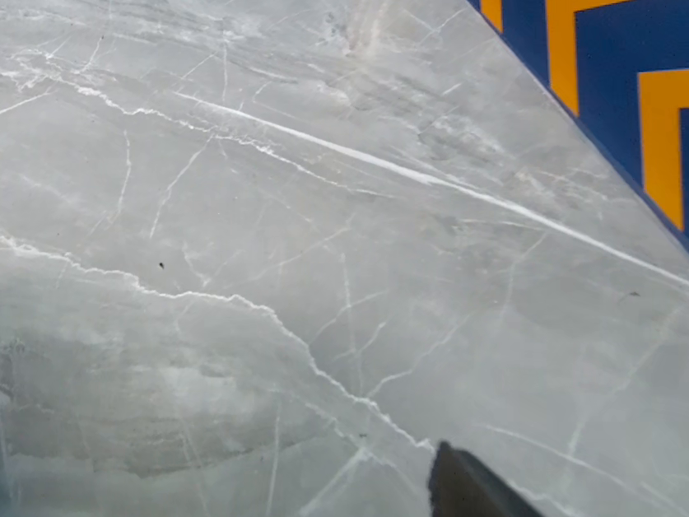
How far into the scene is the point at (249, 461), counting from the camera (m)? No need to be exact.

Roughly 0.18 metres.

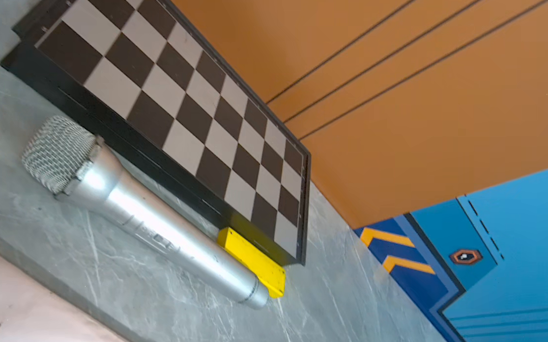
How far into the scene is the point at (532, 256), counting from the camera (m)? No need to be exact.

Roughly 0.60 metres.

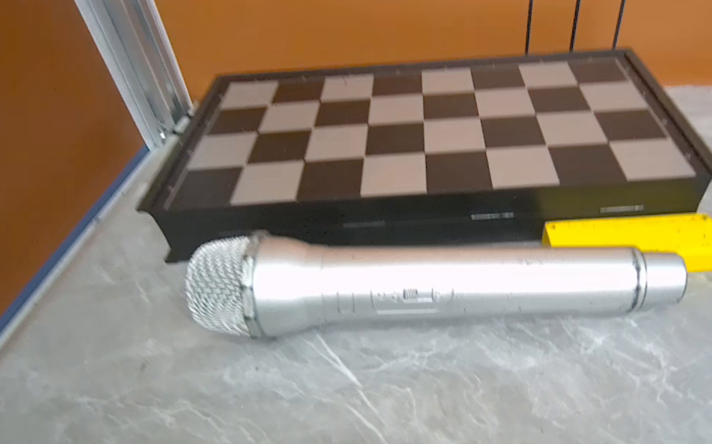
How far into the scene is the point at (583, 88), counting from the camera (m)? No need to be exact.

Roughly 0.32 metres.

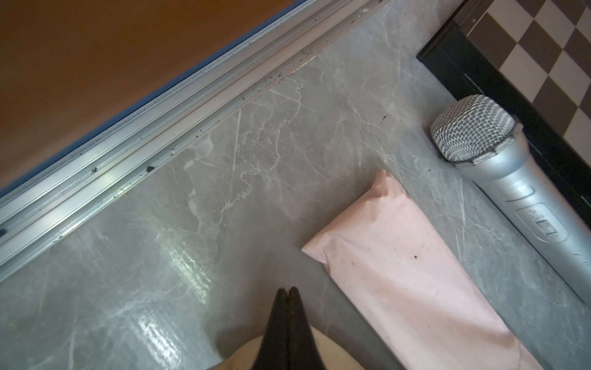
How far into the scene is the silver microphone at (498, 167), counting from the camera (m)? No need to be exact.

Roughly 0.15 metres.

